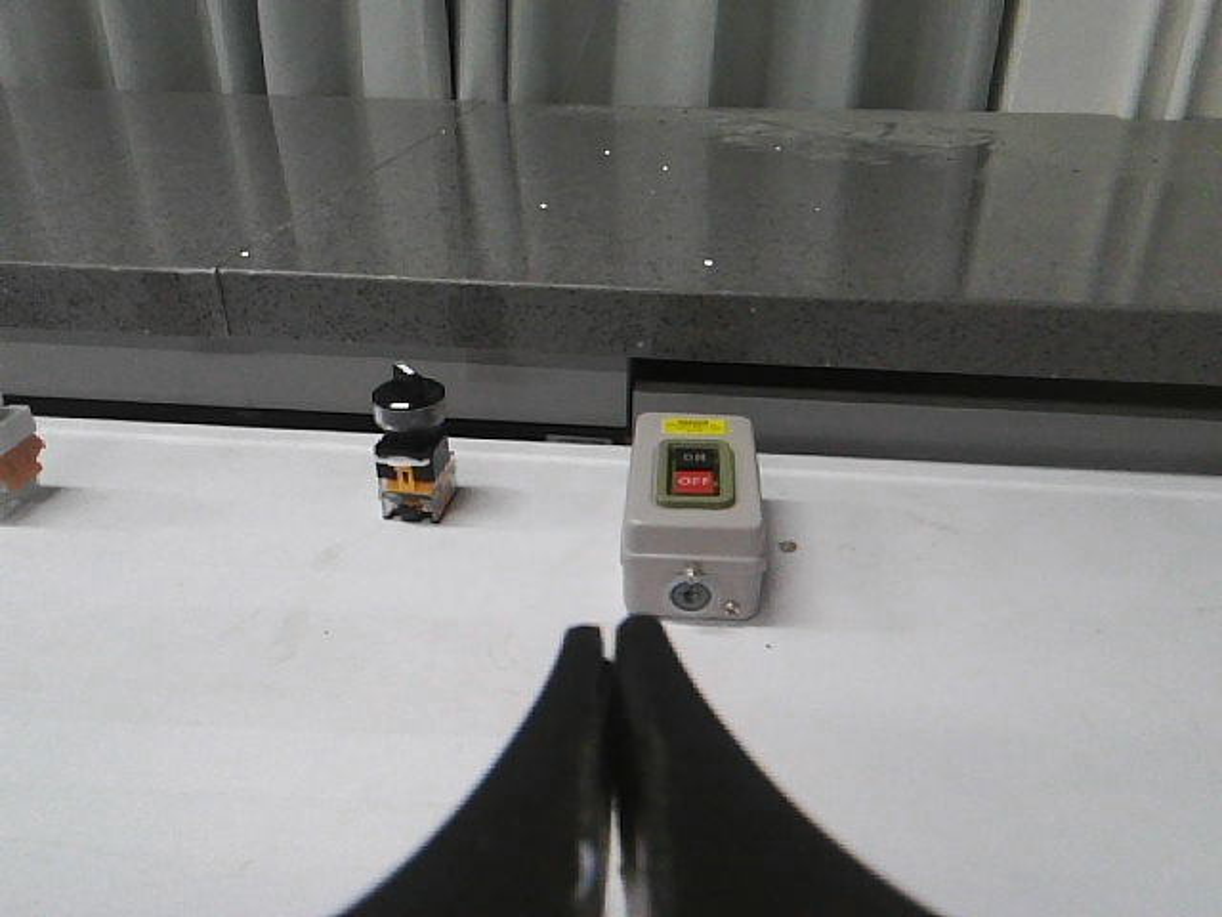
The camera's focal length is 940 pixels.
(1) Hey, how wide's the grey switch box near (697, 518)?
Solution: About 6 cm.
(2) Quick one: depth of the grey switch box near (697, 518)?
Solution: About 38 cm.
